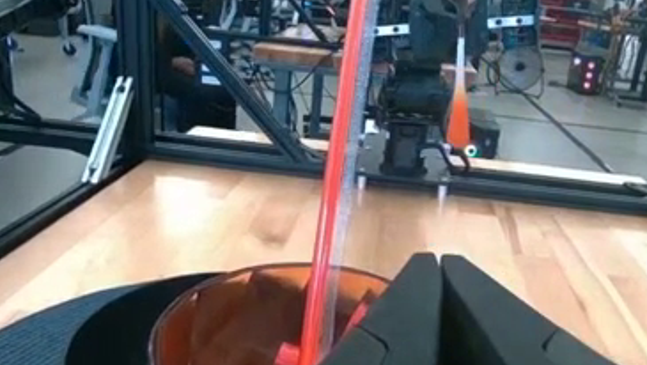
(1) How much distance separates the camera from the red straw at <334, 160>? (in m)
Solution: 0.224 metres.
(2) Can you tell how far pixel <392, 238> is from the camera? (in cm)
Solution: 64.4 centimetres.
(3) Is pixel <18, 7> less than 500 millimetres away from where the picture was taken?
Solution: No.
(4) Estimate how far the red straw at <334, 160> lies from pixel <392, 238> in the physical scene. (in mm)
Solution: 433 millimetres.
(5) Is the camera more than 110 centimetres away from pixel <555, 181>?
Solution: No.
